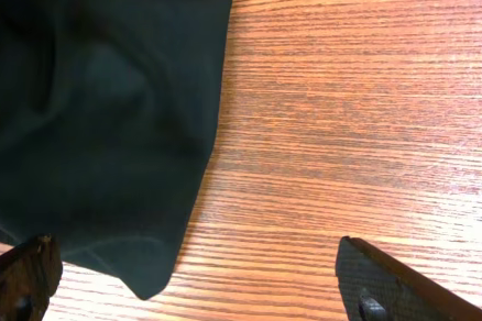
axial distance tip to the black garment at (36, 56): 12 centimetres
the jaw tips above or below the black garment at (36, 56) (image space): Below
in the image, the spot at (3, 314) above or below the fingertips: Below
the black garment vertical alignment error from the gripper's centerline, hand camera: Up: 2 centimetres
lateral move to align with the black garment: Left: 9 centimetres
